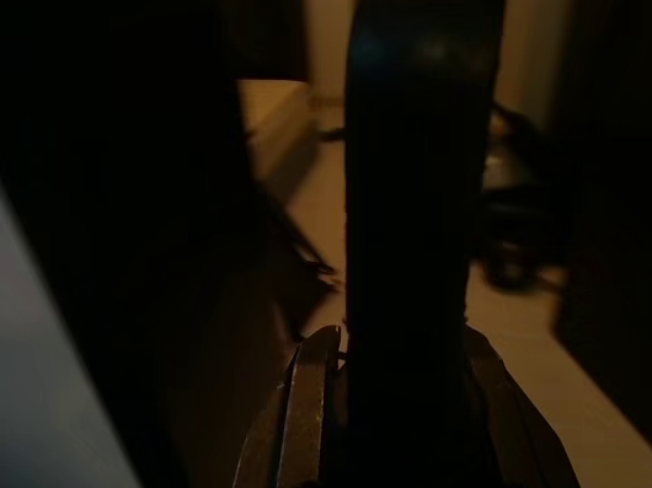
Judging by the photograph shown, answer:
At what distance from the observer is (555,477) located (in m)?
0.066

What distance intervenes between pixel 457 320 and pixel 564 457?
0.026m

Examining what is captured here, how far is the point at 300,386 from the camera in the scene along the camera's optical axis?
79mm

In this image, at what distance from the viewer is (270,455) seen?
2.77 inches

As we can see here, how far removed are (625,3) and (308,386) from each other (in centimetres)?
97.5

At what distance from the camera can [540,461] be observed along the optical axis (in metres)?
0.067

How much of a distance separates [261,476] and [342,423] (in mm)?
13

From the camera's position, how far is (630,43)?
80.5 cm

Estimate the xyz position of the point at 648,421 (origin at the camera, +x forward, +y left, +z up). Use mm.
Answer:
(839, -563, -309)

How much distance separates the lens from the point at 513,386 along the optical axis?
7.8 centimetres

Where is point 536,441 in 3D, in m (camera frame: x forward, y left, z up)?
(0.070, -0.030, -0.028)

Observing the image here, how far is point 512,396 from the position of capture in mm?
76

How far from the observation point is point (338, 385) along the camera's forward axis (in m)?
0.075

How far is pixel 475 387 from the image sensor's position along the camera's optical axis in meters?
0.076

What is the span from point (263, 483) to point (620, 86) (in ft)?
3.168

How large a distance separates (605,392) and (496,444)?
3.421ft

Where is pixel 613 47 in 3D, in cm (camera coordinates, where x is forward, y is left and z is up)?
(82.9, -49.2, 33.7)
